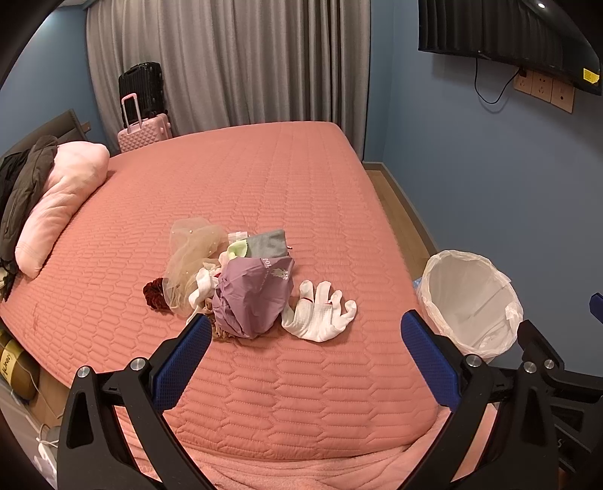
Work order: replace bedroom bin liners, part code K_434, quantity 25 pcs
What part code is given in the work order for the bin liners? K_434
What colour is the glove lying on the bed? White
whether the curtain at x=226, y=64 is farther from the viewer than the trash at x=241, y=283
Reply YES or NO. YES
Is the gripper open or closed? Open
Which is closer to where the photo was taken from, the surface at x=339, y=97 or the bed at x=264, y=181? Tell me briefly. The bed at x=264, y=181, I think.
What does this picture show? A robot gripper's view of a bedroom, with a pile of assorted items and a glove on a pink quilted bed, a lined bin beside it, and suitcases near a grey curtain.
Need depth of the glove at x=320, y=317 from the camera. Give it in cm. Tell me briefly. 34.7 cm, roughly.
